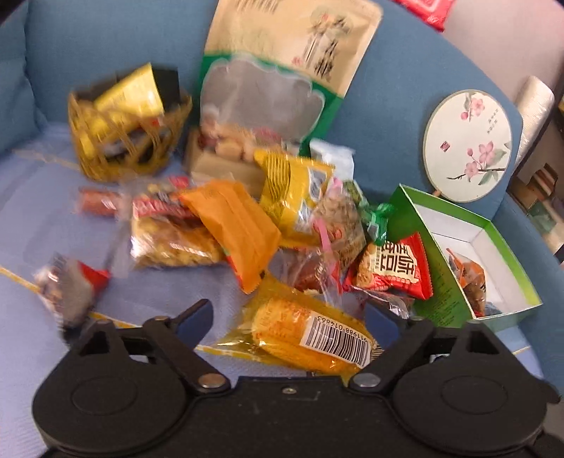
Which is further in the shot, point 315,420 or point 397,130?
point 397,130

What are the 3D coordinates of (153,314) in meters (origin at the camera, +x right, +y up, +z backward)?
(-0.091, -0.048, -0.153)

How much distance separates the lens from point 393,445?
0.123 feet

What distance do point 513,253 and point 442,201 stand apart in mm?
234

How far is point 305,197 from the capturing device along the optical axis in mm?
242

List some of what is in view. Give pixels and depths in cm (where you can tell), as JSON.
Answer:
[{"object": "wicker basket", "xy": [123, 141], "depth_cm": 18.8}, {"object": "blue sofa seat", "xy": [35, 218]}, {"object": "yellow corn pack", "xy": [310, 335], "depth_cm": 14.5}]

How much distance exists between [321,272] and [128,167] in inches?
7.96

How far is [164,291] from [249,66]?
222 mm

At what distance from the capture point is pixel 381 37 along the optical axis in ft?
0.880

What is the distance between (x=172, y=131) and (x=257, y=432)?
10.38 inches

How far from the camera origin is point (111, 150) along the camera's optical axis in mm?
195

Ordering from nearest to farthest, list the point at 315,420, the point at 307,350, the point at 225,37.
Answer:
the point at 315,420 → the point at 307,350 → the point at 225,37

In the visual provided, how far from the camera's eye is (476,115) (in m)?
0.303

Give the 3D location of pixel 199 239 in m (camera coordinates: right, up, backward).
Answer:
(-0.067, 0.002, -0.188)

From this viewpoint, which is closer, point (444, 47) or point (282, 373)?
point (282, 373)

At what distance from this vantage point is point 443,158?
35.2 cm

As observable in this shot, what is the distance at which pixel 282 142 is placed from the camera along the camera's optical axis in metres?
0.270

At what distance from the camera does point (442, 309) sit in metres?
0.234
